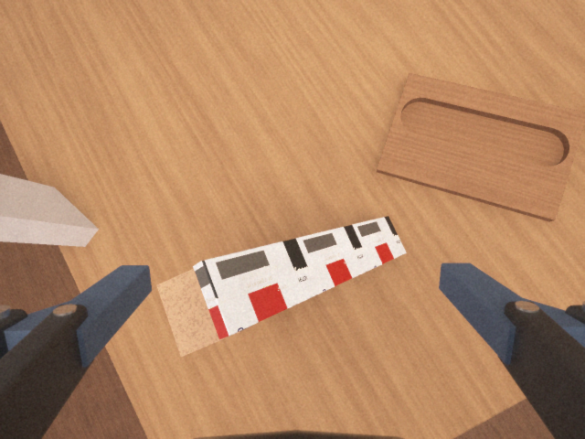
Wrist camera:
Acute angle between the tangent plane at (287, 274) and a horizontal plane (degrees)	59
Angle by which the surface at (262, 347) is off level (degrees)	0
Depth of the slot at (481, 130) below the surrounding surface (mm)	10
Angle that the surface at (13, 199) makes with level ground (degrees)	90
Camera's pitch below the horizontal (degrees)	77
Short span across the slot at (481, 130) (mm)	37
